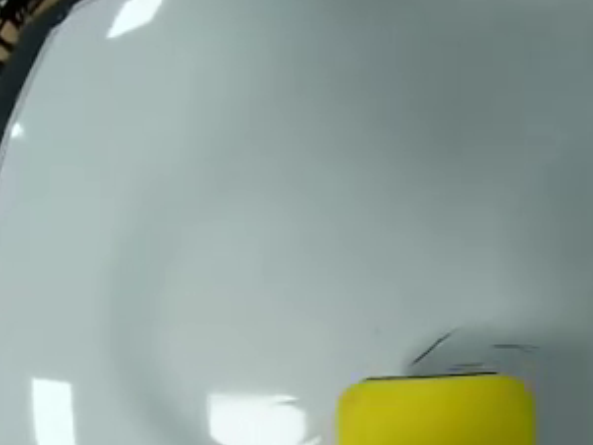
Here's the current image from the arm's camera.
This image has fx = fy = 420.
the spot at pixel 156,65 observed depth: 24.3 centimeters
the spot at pixel 257,406 depth estimate: 15.3 centimeters
range delta the spot at pixel 292,304 minus the spot at pixel 381,392: 6.9 centimeters
the spot at pixel 532,97 camera range: 15.8 centimeters
